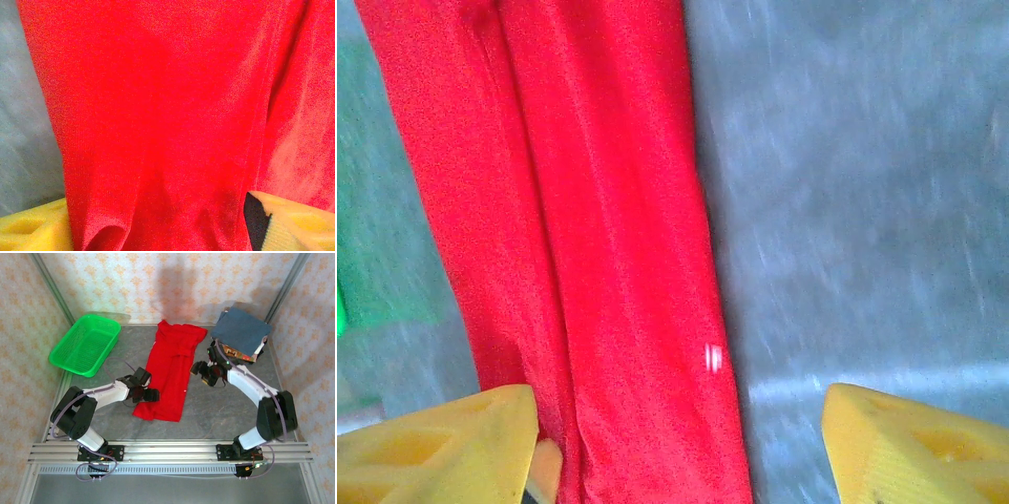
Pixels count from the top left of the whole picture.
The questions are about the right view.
Is the tiny white fleck seen at (711,358) on the left or right of the gripper as seen in the photo?
Right
Along the approach direction, how far must the gripper still advance to reach the tiny white fleck seen at (711,358)?
9.0cm
